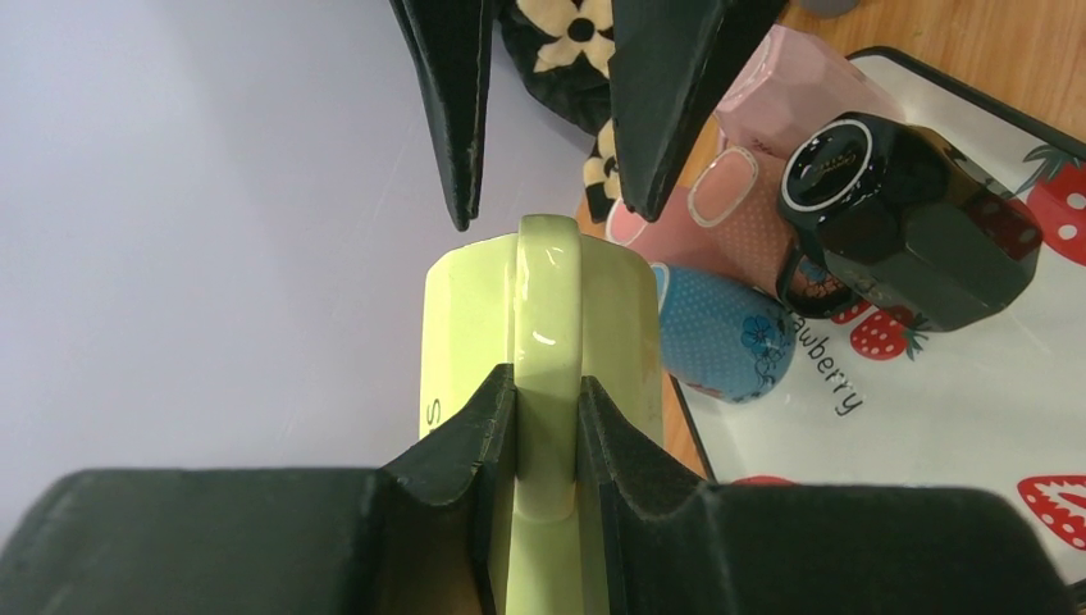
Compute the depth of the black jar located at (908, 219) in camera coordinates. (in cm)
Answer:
23.8
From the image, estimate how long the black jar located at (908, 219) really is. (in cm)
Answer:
12.9
